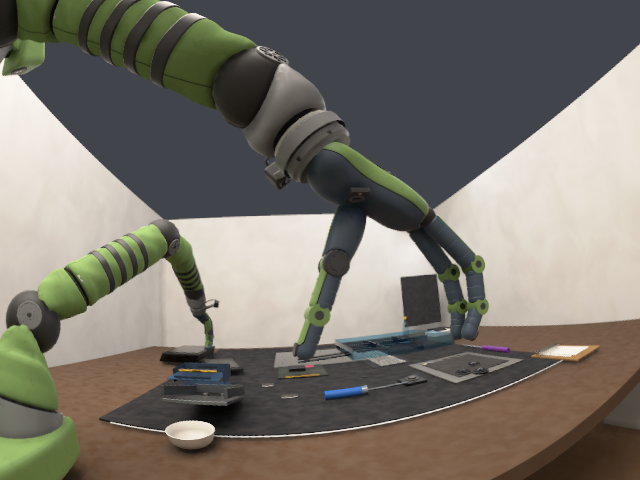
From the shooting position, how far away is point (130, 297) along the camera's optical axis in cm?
220.8

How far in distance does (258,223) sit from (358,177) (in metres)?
3.196

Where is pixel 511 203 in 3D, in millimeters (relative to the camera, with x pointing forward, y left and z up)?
(2086, -1667, 318)

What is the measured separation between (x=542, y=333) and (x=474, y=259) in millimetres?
1755

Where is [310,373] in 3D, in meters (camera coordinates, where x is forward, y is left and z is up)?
(1.278, 0.046, -0.646)

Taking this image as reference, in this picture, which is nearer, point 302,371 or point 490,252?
point 302,371

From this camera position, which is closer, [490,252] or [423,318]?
[490,252]

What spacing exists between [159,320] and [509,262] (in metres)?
3.642

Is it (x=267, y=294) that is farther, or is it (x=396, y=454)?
(x=267, y=294)

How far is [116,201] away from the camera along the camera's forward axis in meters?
2.019

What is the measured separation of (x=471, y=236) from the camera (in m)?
2.707

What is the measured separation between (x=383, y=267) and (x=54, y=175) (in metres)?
3.332

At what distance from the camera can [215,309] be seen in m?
3.002

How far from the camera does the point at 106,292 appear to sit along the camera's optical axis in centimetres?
46.8

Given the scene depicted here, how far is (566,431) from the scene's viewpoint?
1.094 ft

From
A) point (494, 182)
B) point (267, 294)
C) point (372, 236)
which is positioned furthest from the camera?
point (372, 236)

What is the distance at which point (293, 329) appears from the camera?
10.052 feet

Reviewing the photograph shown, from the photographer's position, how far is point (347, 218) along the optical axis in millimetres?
225

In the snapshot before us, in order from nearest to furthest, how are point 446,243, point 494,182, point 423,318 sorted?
point 446,243
point 494,182
point 423,318

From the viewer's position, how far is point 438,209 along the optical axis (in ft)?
11.011

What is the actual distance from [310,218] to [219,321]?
1606 millimetres

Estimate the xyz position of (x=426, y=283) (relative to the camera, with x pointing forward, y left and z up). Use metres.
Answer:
(3.005, -1.186, -0.484)

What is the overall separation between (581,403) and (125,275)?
3.668 ft
